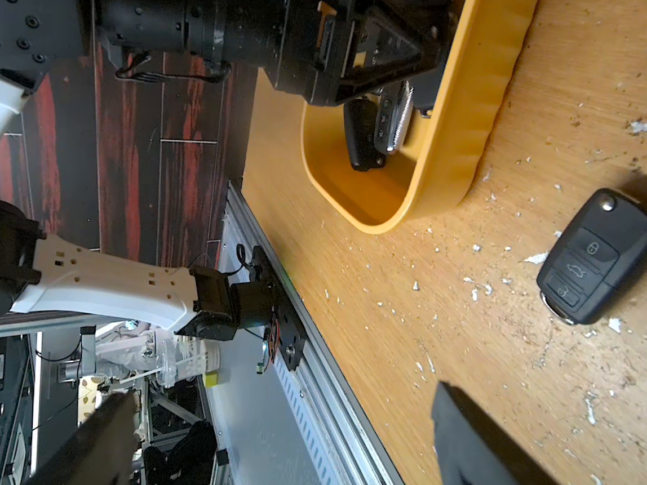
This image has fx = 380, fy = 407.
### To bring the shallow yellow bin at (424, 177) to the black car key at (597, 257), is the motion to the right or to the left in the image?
Right

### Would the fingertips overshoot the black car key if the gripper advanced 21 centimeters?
Yep

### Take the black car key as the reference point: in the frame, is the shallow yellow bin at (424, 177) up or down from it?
Up

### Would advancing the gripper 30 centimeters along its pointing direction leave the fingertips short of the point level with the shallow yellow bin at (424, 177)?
Nope

